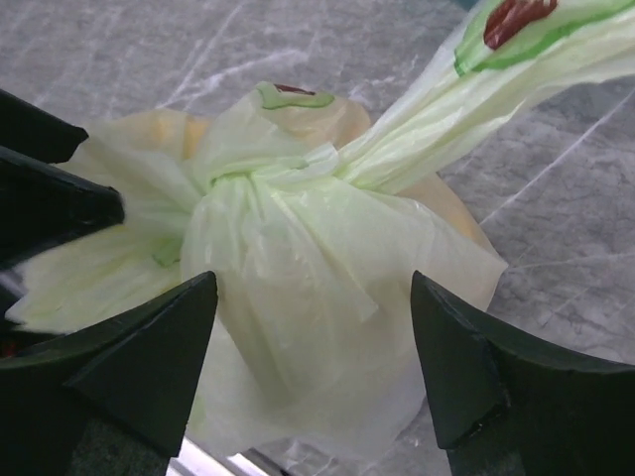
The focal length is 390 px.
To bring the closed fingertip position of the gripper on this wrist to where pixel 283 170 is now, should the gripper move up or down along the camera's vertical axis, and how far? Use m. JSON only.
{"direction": "up", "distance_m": 0.045}

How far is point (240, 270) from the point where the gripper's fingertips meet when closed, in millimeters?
27

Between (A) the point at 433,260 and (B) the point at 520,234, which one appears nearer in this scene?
(A) the point at 433,260

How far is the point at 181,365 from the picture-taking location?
11.4cm

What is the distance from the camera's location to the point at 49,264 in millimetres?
178

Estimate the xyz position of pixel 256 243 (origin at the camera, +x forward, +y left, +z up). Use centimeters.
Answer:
(14.5, 2.6, -0.3)

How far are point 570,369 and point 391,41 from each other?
30.5 cm

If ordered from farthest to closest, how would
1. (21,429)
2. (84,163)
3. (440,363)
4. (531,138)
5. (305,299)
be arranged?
(531,138)
(84,163)
(305,299)
(440,363)
(21,429)

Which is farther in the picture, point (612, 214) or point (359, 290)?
point (612, 214)

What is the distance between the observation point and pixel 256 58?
1.131 ft

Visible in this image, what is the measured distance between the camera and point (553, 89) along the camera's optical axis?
0.440 feet

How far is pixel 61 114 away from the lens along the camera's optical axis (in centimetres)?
41.2

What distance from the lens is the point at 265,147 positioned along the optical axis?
0.519ft

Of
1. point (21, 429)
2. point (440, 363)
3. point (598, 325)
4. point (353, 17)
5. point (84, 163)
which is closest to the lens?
point (21, 429)

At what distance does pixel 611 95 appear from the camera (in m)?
0.26

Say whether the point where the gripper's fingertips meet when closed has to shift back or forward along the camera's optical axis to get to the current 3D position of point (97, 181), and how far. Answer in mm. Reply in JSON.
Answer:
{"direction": "forward", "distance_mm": 32}

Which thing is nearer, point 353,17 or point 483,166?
point 483,166

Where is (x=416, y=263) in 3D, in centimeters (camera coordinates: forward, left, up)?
(16.2, -3.8, -1.1)

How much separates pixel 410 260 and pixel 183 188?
0.327ft

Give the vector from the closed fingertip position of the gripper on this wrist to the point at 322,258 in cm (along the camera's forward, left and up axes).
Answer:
(-0.4, -0.4, 1.0)

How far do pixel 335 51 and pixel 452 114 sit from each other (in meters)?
0.22

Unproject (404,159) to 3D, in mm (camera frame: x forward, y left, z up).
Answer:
(147, -30, 29)

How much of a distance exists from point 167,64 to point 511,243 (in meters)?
0.35

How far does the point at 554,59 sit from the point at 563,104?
171 mm

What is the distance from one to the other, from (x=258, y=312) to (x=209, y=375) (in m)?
0.04

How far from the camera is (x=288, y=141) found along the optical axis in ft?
0.53

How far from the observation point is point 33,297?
18.4 cm
